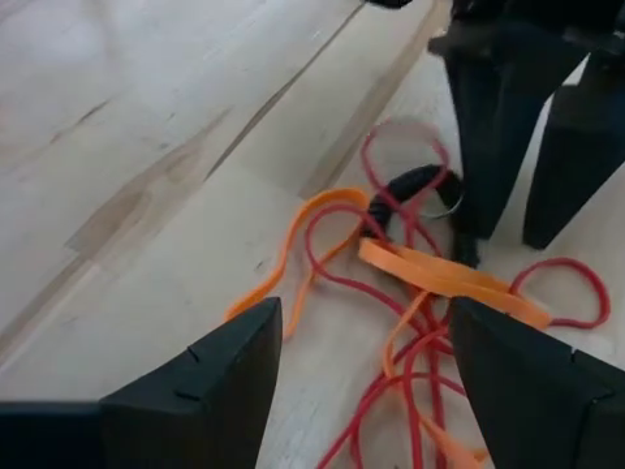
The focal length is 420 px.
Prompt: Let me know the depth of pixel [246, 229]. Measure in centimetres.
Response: I'd say 16.3 cm.

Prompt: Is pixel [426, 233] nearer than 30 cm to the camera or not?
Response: yes

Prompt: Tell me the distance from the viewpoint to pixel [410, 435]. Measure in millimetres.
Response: Looks like 136 mm.

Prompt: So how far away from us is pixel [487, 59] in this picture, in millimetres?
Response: Pixel [487, 59] sits about 137 mm away.

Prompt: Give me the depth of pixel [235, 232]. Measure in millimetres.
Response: Around 162 mm.

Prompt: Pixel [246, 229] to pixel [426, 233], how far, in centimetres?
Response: Roughly 7.4 cm.

